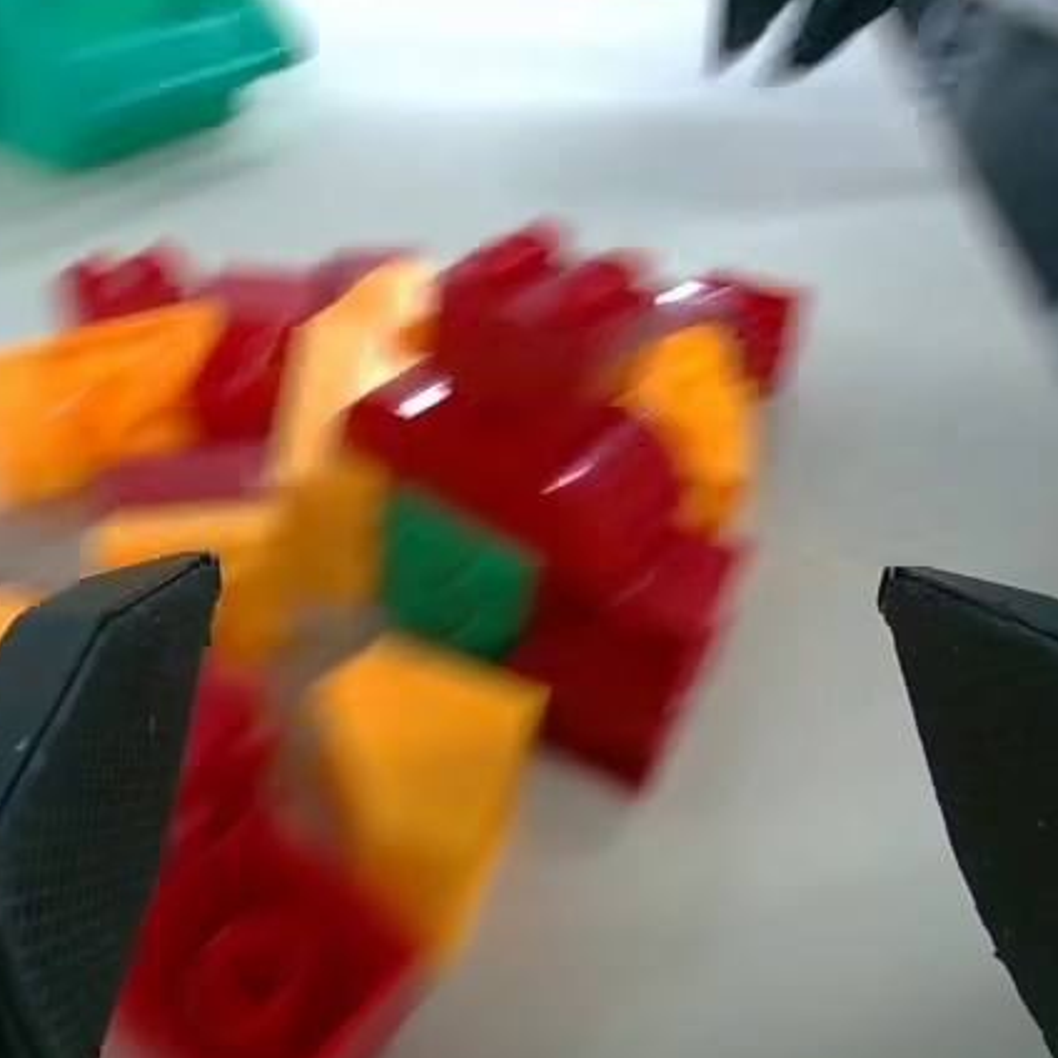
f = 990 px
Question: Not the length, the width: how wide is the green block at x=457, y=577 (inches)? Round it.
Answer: About 1 in.

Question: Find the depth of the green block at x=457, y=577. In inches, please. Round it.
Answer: About 7 in.

